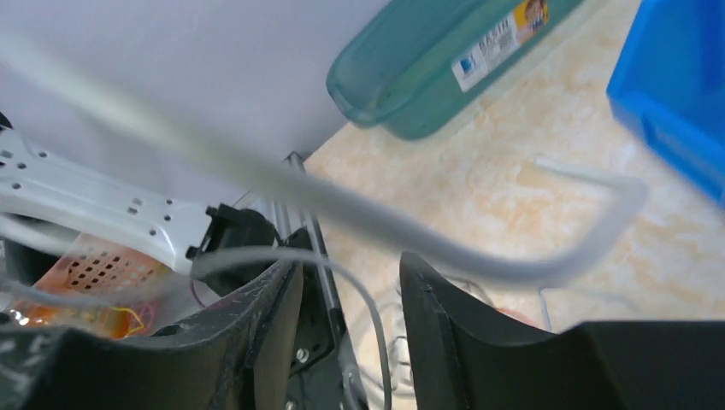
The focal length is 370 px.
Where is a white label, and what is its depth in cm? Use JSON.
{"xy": [497, 46], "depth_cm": 41.0}
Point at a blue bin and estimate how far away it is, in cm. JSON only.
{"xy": [665, 90], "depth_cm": 27.8}
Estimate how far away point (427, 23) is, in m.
0.581
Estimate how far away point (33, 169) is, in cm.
31.1
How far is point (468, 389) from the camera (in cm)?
6.2
